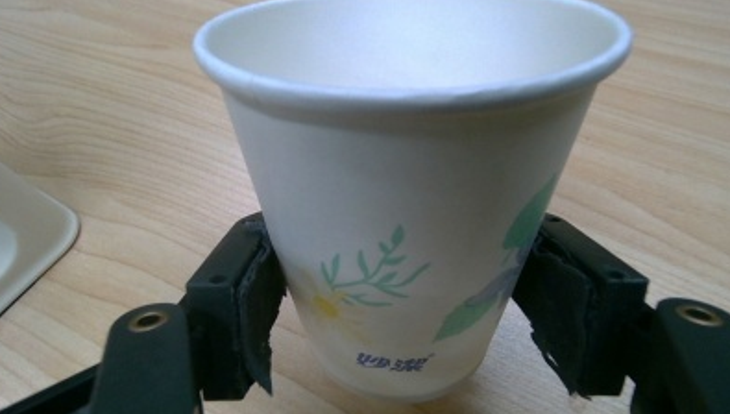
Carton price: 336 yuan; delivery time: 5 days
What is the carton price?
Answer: 336 yuan
Say the depth of the white flower-printed paper cup located at (407, 180).
Answer: 5.0 cm
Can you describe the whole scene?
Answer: A white paper cup decorated with green leaves and a yellow flower sits between the two black jaws of a gripper. The surface below has a light wood grain. At the left edge, part of a pale object with a rounded corner is visible.
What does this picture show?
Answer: A paper cup with a leaf and flower print is held between two black gripper fingers above a wood-grain surface.
How much farther than the point at (631, 311) is the point at (174, 69) from the camera?
Answer: 15.9 cm
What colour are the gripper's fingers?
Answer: Black
